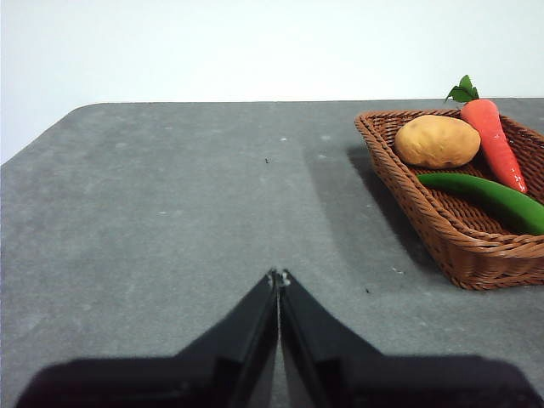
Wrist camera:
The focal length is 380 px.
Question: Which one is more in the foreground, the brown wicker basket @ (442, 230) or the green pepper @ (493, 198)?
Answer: The brown wicker basket

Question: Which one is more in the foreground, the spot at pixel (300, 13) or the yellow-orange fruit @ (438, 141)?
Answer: The yellow-orange fruit @ (438, 141)

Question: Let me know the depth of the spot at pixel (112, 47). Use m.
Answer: About 0.682 meters

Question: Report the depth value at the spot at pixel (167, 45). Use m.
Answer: About 0.688 meters

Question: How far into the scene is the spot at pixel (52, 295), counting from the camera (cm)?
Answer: About 29.4 centimeters

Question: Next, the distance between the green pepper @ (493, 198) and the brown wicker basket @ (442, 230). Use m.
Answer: About 0.122 meters

